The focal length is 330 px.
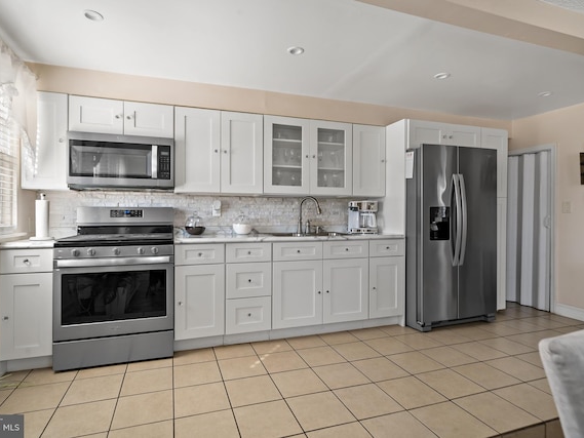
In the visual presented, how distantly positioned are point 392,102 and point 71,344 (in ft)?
12.7

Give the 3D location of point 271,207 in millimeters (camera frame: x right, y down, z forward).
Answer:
(-232, -125, 3649)

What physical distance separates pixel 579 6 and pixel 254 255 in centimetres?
273

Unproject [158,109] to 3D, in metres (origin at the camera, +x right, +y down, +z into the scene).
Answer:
(-1.22, -1.00, 2.96)

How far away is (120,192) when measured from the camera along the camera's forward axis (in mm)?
3093

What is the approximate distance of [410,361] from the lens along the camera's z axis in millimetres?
2650

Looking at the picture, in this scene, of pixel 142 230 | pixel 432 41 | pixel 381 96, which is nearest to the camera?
pixel 432 41

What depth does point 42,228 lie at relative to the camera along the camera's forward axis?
2605mm

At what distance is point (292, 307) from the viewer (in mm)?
3111

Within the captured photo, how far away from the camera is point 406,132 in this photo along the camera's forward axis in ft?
11.6

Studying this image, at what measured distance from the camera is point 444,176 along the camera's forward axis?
338 centimetres

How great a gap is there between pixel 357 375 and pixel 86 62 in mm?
3335

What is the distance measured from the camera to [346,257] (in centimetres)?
330

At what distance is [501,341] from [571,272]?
5.26 feet

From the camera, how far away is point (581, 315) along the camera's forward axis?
12.5 feet

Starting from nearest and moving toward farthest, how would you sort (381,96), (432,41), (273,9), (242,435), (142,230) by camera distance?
(242,435) → (273,9) → (432,41) → (142,230) → (381,96)

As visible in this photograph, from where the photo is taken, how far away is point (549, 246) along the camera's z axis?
4.11 meters

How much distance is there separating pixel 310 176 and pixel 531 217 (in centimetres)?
302

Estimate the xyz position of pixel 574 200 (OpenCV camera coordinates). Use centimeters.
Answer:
(322, -21, 388)

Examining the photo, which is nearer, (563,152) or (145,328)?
(145,328)

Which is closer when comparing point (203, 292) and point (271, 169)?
point (203, 292)

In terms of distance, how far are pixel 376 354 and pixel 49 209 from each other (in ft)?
10.2

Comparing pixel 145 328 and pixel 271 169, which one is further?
pixel 271 169
